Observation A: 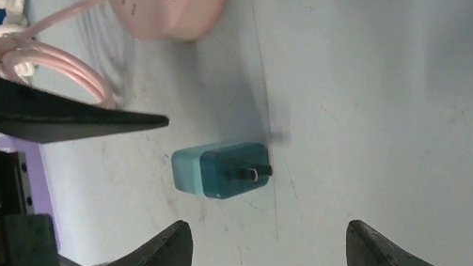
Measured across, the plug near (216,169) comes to 0.031 m.
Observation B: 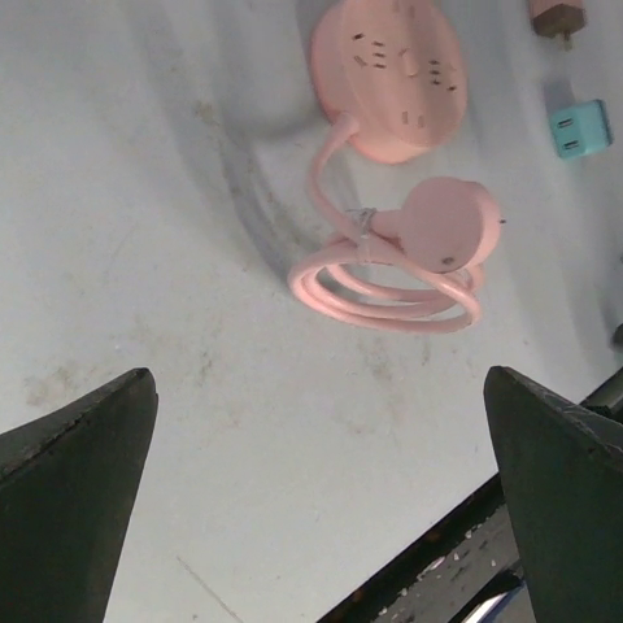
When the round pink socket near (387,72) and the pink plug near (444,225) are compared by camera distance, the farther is the round pink socket.
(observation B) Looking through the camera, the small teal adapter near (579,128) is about 0.441 m away.
